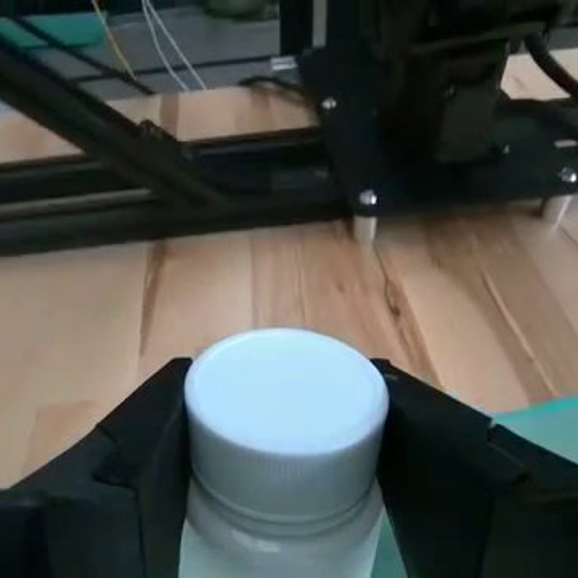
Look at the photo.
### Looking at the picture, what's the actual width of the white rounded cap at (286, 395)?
Roughly 3.1 cm

